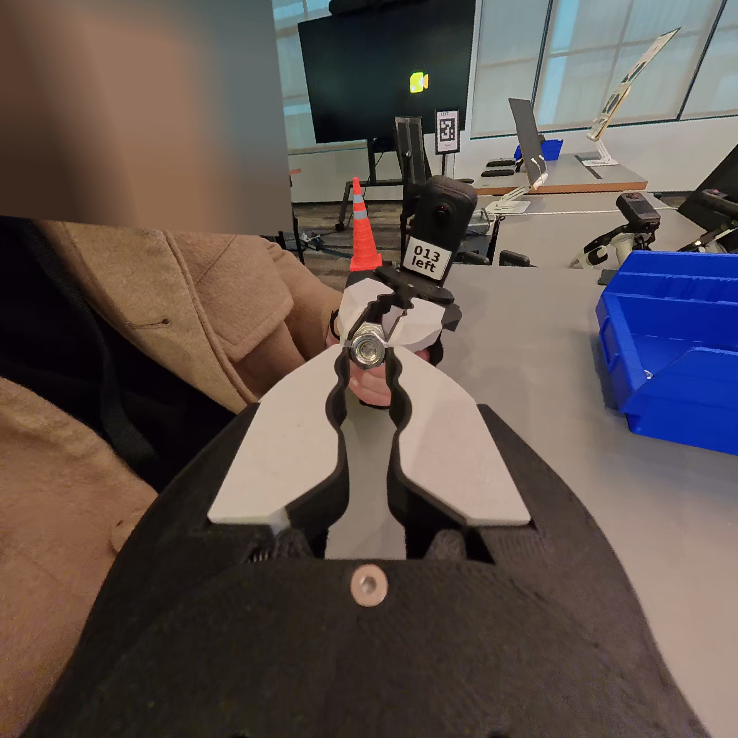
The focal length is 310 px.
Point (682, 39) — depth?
around 316.4 cm
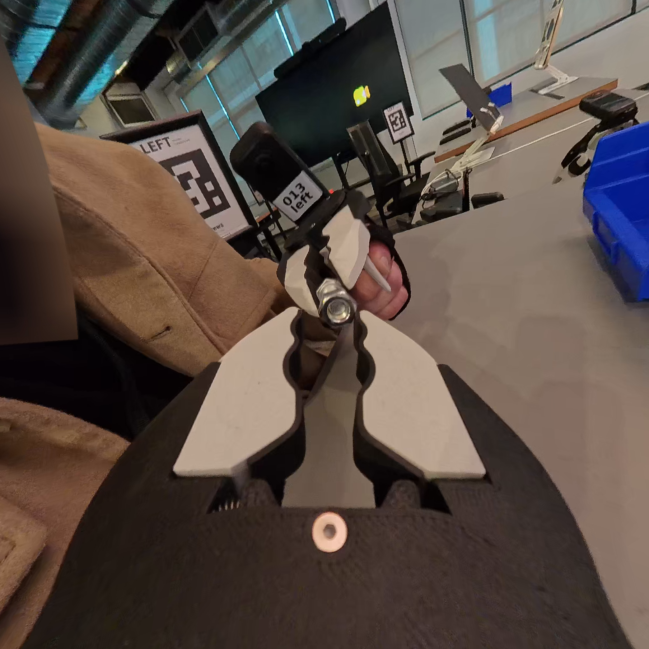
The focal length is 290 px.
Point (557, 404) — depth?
around 20.6 cm
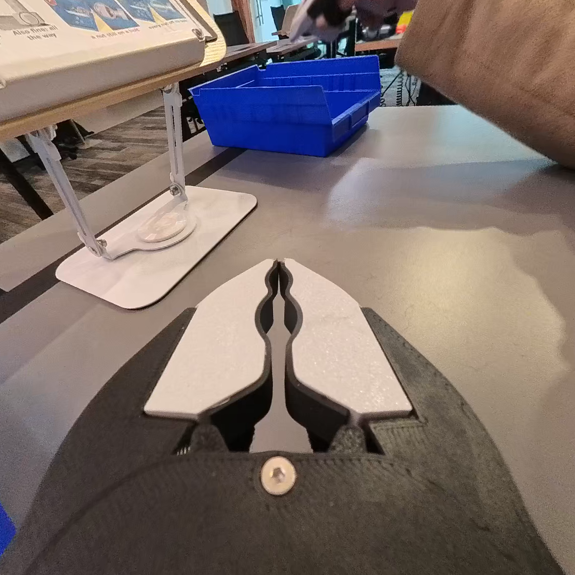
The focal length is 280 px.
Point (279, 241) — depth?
around 31.0 cm
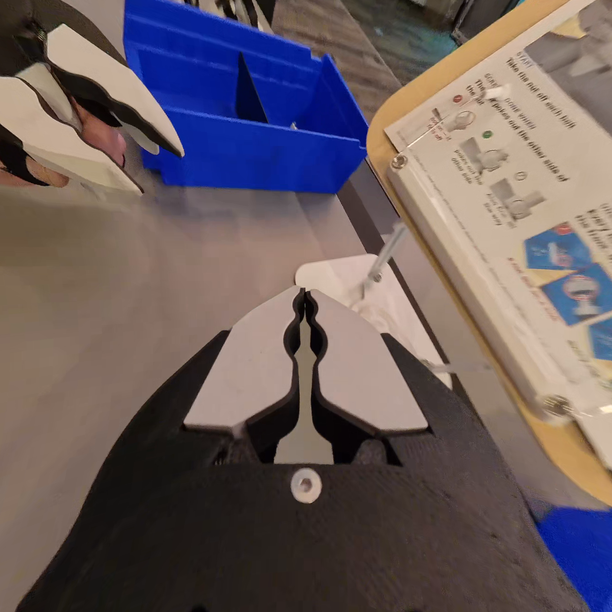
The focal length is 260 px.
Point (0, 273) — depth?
around 22.7 cm
